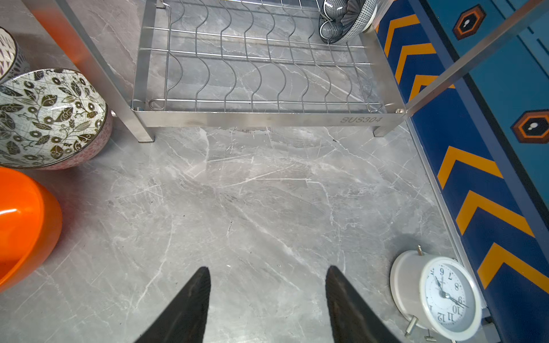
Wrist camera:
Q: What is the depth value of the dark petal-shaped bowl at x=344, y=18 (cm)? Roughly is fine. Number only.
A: 37
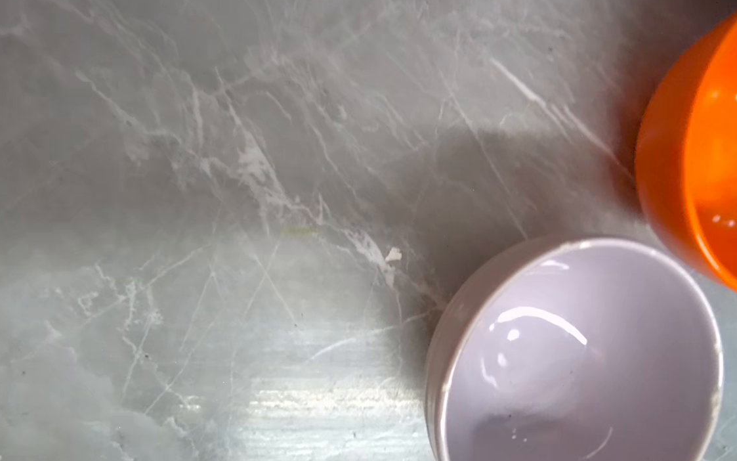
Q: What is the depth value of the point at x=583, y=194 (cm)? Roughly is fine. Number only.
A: 21
